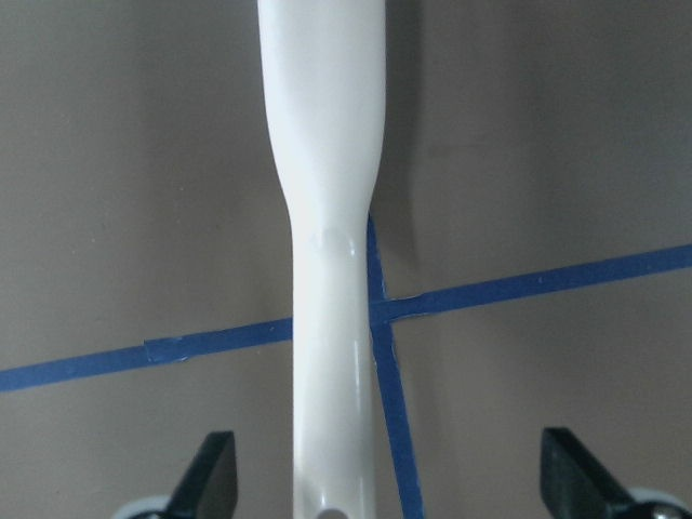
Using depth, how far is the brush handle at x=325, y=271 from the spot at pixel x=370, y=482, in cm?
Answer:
6.8
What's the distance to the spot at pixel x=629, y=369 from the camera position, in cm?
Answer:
22.0
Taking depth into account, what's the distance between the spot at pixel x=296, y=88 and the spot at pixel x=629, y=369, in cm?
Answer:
18.5
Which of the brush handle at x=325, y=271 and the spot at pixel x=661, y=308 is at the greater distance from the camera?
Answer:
spot at pixel x=661, y=308
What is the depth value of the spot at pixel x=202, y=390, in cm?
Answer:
21.9
